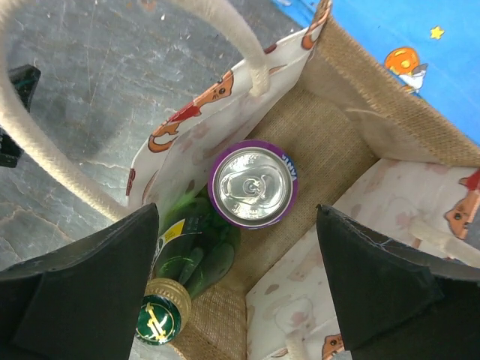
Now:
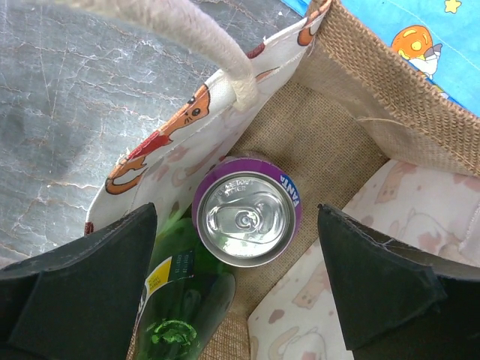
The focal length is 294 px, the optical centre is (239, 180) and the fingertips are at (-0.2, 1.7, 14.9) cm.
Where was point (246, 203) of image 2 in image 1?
[253, 173]
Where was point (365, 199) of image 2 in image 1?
[356, 191]
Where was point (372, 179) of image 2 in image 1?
[363, 176]
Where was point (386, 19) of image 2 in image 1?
[381, 40]
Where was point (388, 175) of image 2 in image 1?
[377, 170]
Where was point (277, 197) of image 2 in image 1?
[278, 170]
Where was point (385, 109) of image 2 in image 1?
[368, 103]
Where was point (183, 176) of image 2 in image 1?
[200, 157]
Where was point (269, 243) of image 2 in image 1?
[270, 208]
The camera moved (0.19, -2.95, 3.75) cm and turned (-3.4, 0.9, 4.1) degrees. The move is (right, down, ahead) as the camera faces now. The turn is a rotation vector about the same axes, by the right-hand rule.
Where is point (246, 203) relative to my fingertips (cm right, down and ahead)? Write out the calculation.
Match in image 1: (253, 173)
Lens distortion: small
Corrected for the turn = (253, 173) rotated by (3.4, -0.9, -4.1) degrees = (247, 155)
Parallax in y = 155 − 203 = -48 px
Pixels from centre = 155 − 180 = -25 px
Depth = (focal length × move down − pixels from centre × move ahead) ÷ parallax = (294 × (-2.95) − (-25) × 3.75) ÷ (-48) = (-867.3 − (-93.75)) ÷ (-48) = -773.55 ÷ (-48) = 16.1 cm
Right of the camera = (x − centre x) × depth ÷ focal length = (246 − 239) × 16.1 ÷ 294 = 0.4 cm
Down from the camera = (y − centre y) × depth ÷ focal length = (203 − 180) × 16.1 ÷ 294 = 1.3 cm
Offset = (right, down, depth) − fingertips = (0.4, 1.3, 16.1) − (-0.2, 1.7, 14.9) = (0.6, -0.4, 1.2) cm
Between the fingers? maybe
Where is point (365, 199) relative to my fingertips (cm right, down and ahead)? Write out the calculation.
Match in image 1: (356, 191)
Lens distortion: small
Corrected for the turn = (356, 191) rotated by (3.4, -0.9, -4.1) degrees = (351, 165)
Parallax in y = 165 − 199 = -34 px
Pixels from centre = 165 − 180 = -15 px
Depth = (focal length × move down − pixels from centre × move ahead) ÷ parallax = (294 × (-2.95) − (-15) × 3.75) ÷ (-34) = (-867.3 − (-56.25)) ÷ (-34) = -811.05 ÷ (-34) = 23.9 cm
Right of the camera = (x − centre x) × depth ÷ focal length = (365 − 239) × 23.9 ÷ 294 = 10.2 cm
Down from the camera = (y − centre y) × depth ÷ focal length = (199 − 180) × 23.9 ÷ 294 = 1.5 cm
Offset = (right, down, depth) − fingertips = (10.2, 1.5, 23.9) − (-0.2, 1.7, 14.9) = (10.4, -0.2, 9.0) cm
Between the fingers? no
